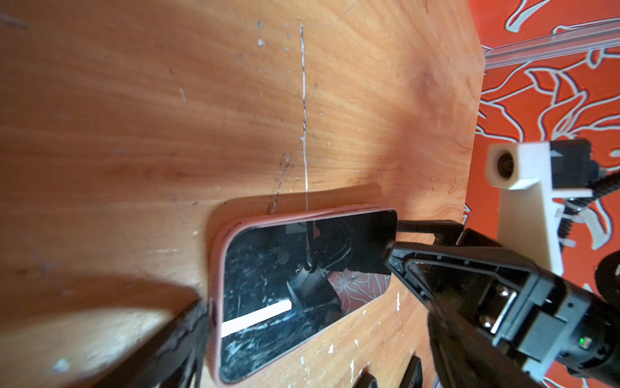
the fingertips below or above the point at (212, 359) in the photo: above
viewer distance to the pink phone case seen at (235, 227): 0.098m
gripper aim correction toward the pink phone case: left: 0.035m, up: 0.028m
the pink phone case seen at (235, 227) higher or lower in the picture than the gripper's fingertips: higher
